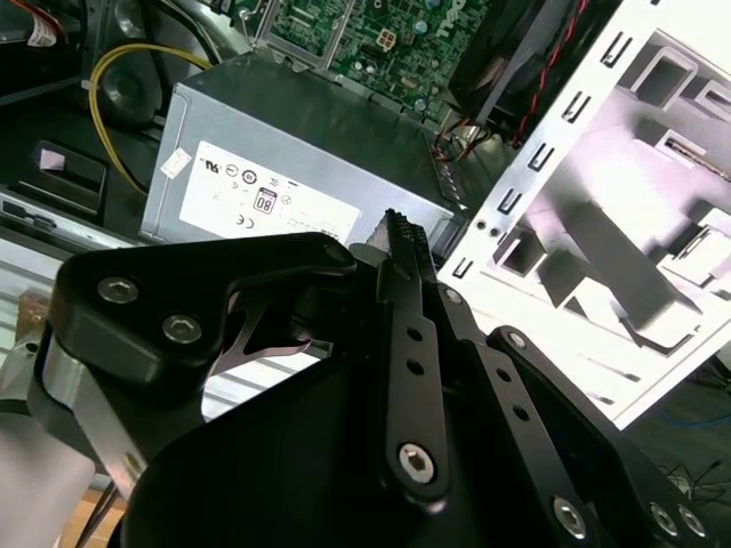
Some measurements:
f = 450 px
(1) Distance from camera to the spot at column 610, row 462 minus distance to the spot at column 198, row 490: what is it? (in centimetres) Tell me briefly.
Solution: 3.2 centimeters more distance.
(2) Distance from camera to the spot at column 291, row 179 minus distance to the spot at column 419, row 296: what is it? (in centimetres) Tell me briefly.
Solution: 9.0 centimeters more distance.
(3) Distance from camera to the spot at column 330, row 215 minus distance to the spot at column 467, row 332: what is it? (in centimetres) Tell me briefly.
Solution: 10.1 centimeters more distance.
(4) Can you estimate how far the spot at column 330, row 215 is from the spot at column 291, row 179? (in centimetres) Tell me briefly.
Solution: Approximately 2.4 centimeters.
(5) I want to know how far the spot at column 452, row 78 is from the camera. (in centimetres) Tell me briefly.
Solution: Roughly 25.8 centimeters.
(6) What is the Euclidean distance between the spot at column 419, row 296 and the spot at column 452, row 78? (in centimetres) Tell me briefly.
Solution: Somewhere around 18.7 centimeters.
